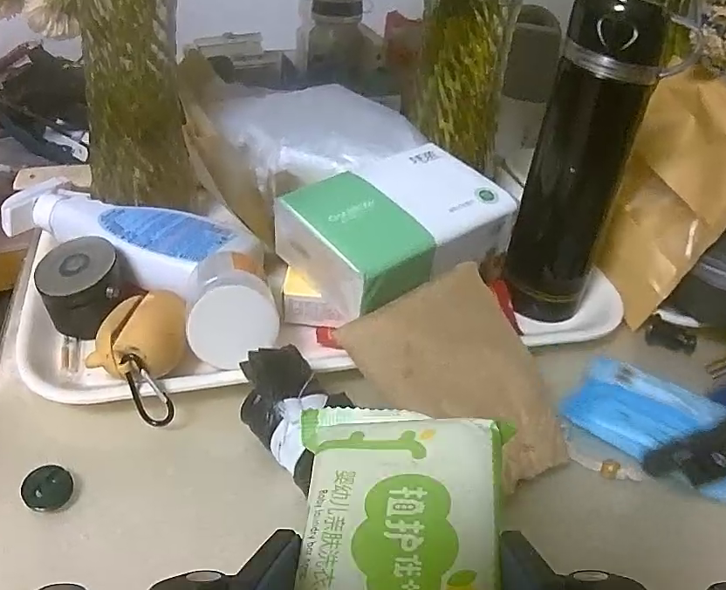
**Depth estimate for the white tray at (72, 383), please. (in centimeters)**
35.9

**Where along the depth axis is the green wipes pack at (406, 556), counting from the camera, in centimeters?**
12.3

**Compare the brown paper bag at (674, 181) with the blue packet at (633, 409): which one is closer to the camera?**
blue packet

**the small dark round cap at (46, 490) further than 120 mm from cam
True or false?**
true

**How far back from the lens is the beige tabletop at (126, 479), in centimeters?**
31.9

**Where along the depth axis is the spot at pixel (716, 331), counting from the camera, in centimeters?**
47.3

